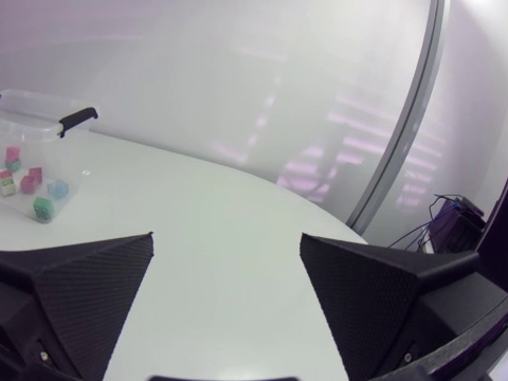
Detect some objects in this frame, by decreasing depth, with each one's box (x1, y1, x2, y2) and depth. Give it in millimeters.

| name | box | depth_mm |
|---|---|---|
| blue cube | [48, 180, 69, 200] | 337 |
| green cube | [33, 197, 54, 222] | 310 |
| pink cube | [20, 176, 37, 194] | 281 |
| pink cube | [29, 167, 42, 185] | 271 |

